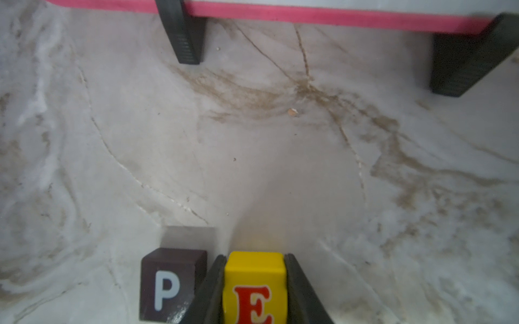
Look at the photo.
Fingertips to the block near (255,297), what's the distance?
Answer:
It's 1.8 cm.
